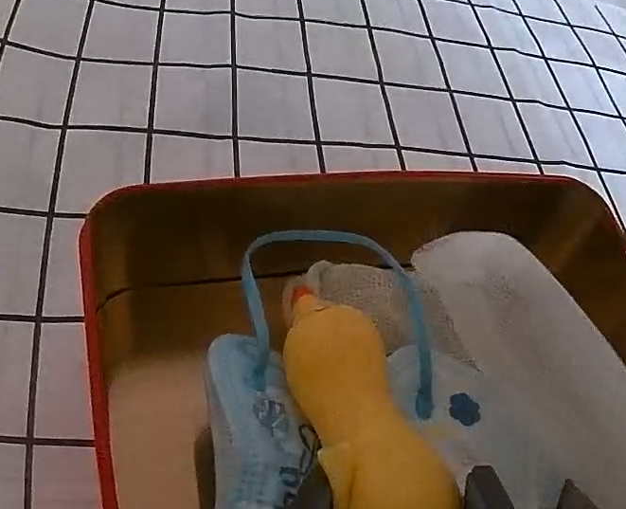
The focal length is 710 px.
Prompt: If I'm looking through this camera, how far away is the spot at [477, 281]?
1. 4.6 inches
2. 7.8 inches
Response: 2

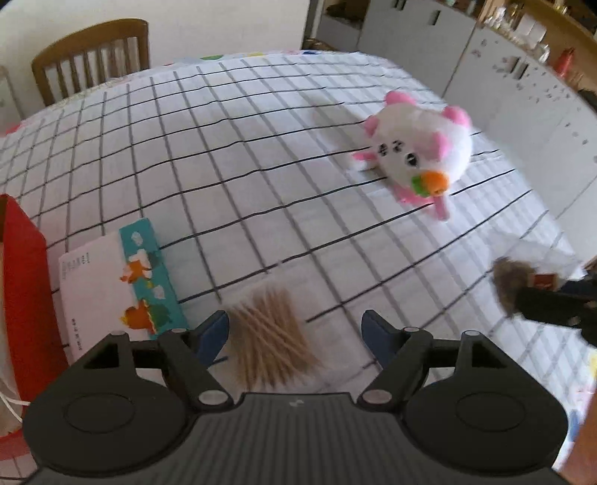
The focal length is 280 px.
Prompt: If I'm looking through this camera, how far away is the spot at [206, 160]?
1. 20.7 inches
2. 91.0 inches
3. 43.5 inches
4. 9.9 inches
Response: 4

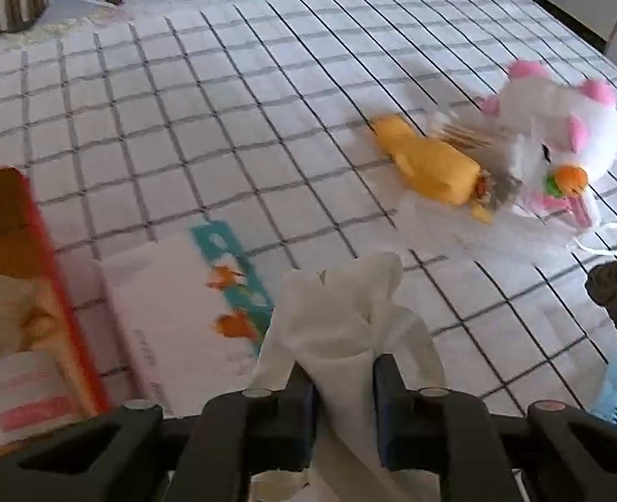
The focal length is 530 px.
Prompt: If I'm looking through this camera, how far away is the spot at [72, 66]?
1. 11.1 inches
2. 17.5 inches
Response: 2

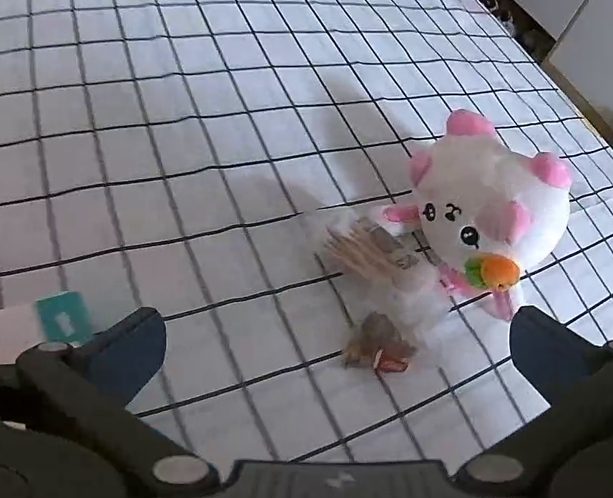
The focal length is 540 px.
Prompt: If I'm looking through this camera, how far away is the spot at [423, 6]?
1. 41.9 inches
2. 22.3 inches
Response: 2

